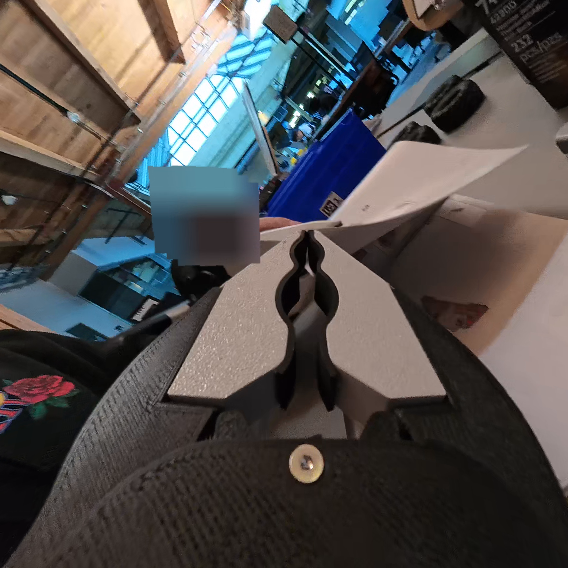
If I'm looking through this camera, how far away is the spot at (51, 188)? Roughly 445.2 cm.
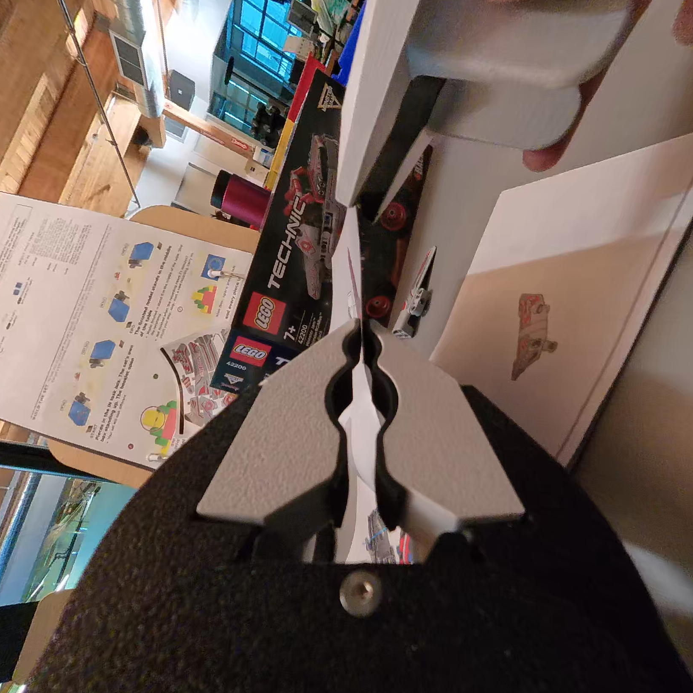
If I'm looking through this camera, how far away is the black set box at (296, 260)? Roughly 31.3 cm.
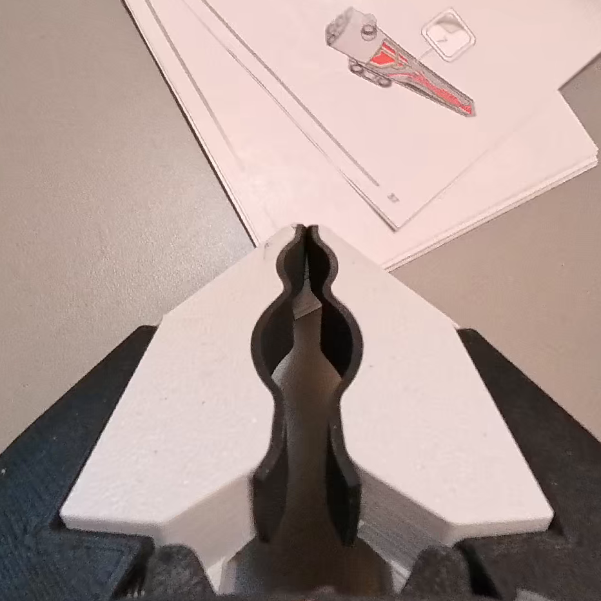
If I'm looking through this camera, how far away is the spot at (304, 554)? Roughly 13.6 cm.
